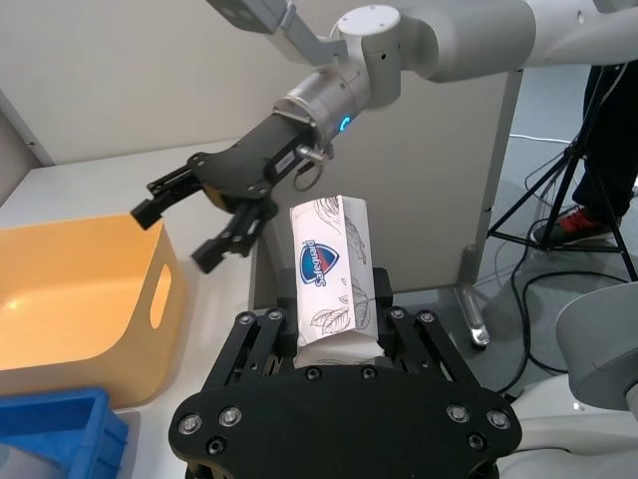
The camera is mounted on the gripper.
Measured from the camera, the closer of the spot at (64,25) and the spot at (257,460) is the spot at (257,460).
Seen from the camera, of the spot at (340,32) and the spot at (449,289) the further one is the spot at (449,289).
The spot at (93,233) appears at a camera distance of 20 inches.
